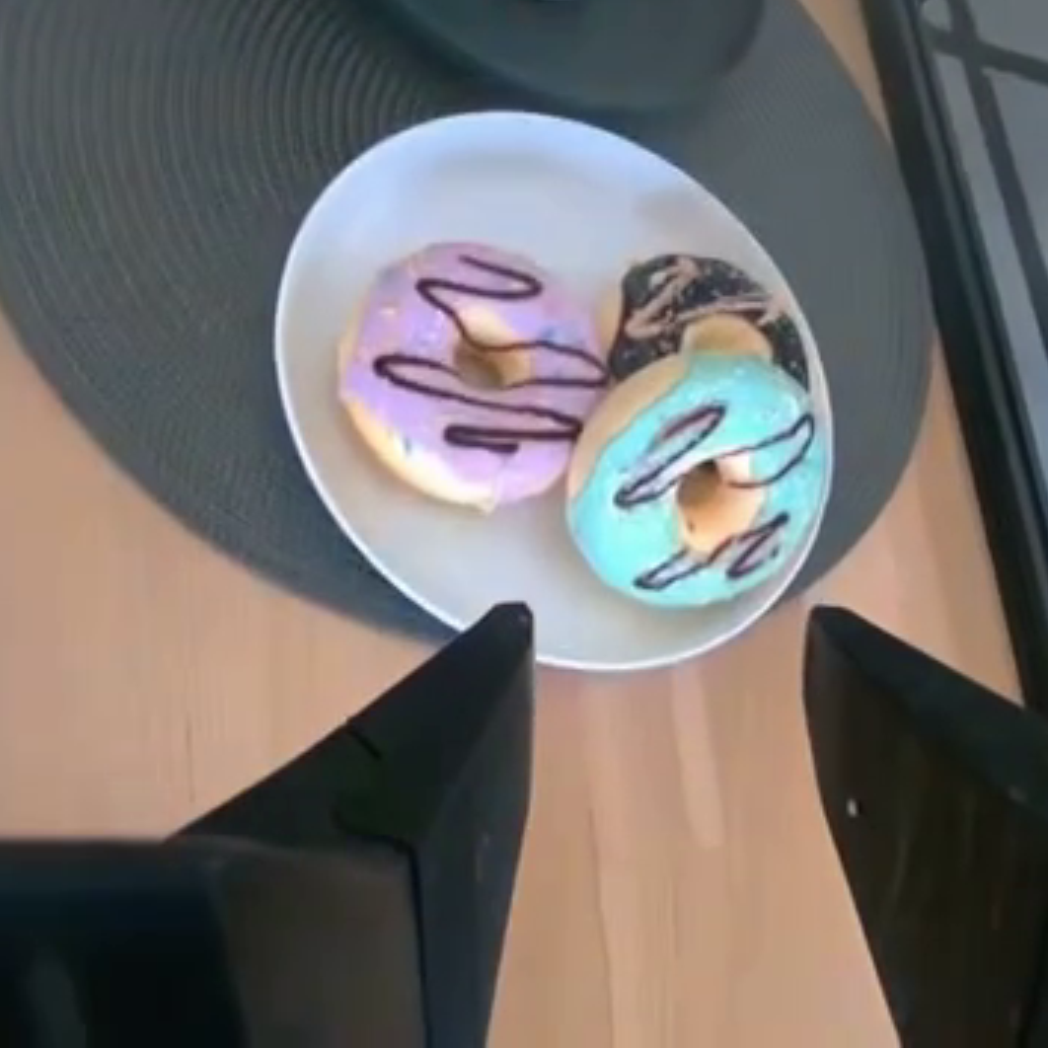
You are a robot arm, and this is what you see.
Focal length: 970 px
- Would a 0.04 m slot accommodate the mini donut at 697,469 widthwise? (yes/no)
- No.
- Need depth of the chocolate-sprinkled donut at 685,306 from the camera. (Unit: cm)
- Roughly 33.3 cm.
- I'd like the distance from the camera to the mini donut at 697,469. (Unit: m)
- The depth is 0.290 m.
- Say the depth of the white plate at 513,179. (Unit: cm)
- Around 34.1 cm.
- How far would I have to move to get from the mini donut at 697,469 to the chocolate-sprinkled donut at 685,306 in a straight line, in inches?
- They're about 2.8 in apart.
